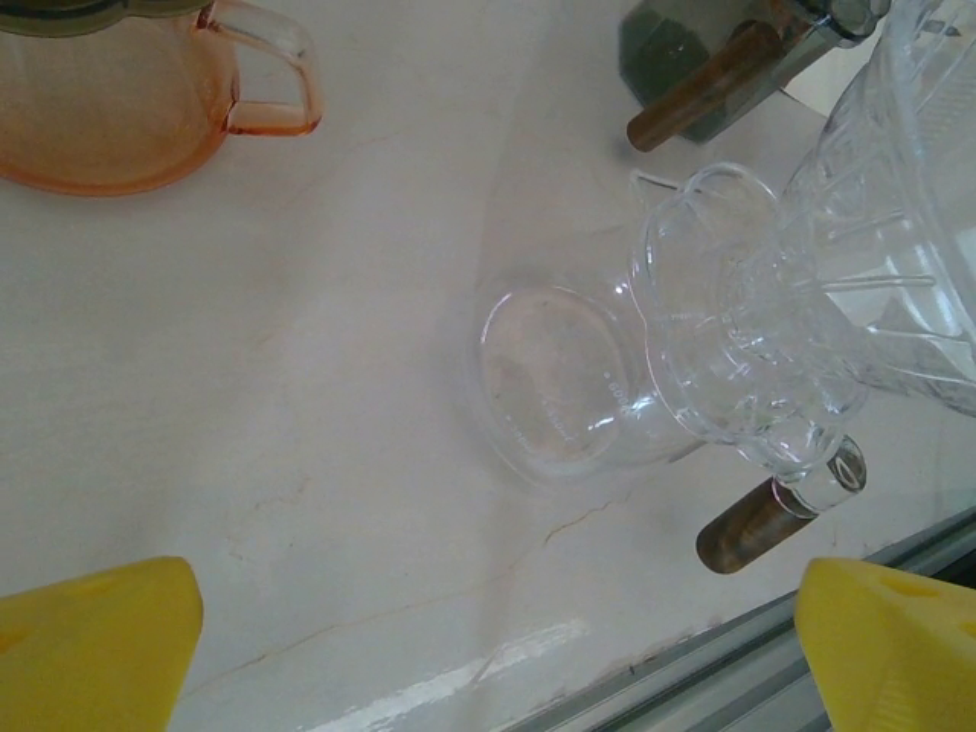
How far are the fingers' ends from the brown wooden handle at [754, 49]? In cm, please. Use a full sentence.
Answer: Measured at the fingertips, my distance to the brown wooden handle at [754, 49] is 26.2 cm.
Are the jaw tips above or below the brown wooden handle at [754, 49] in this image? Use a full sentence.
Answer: The jaw tips appear below the brown wooden handle at [754, 49] in the image.
